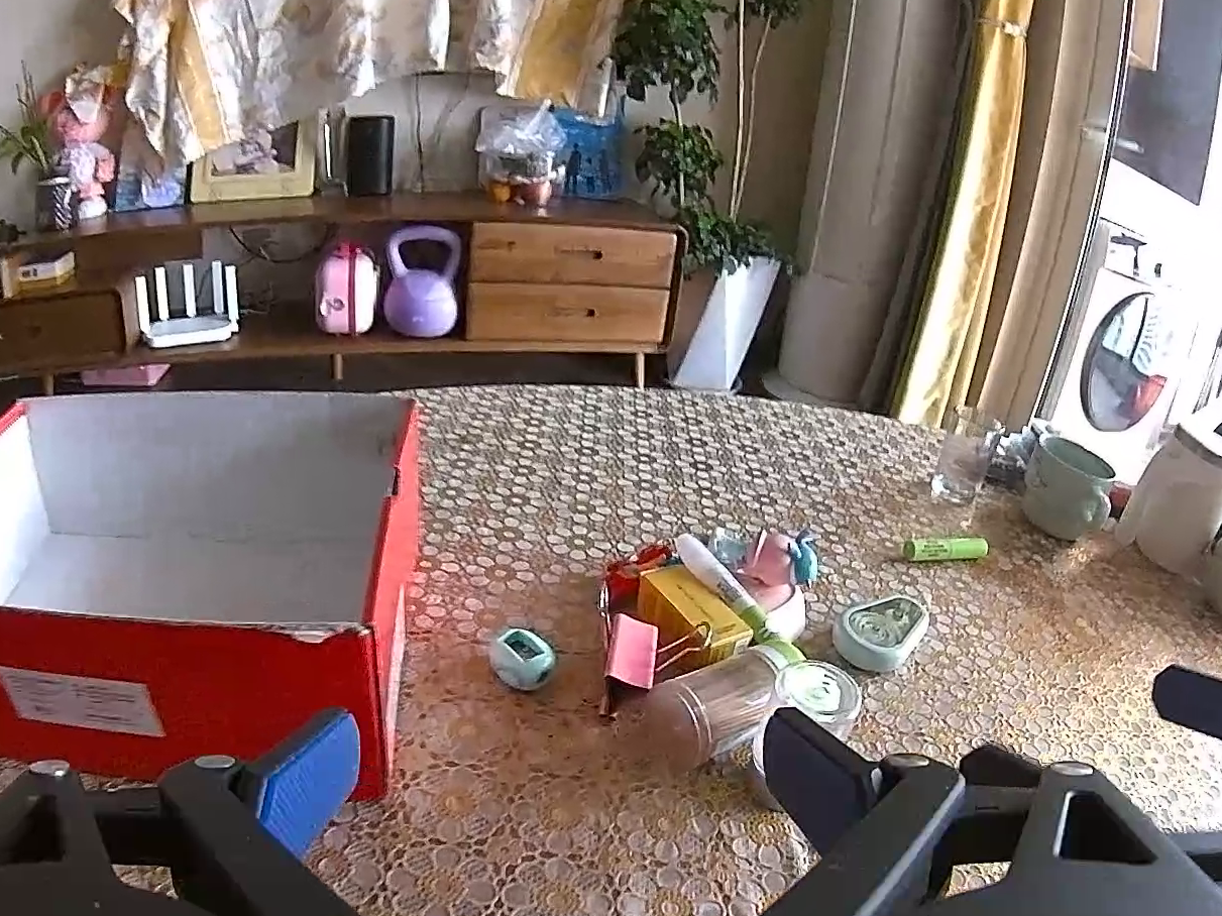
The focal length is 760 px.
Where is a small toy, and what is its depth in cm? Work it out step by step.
Location: (522, 660)
Edges: (497, 635), (544, 681)
Span in pixels = √((544 − 497)² + (681 − 635)²) = 66 px
Physical span ≈ 3.6 cm
Distance from the camera = focal length × physical span ÷ span in pixels = 760 × 3.6 ÷ 66 = 41.5 cm
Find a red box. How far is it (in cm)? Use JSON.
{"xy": [135, 582], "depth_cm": 43.3}
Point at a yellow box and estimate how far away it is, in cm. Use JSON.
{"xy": [673, 600], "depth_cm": 43.0}
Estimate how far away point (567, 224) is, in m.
1.670
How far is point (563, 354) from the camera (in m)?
2.111
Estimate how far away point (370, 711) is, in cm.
28.9
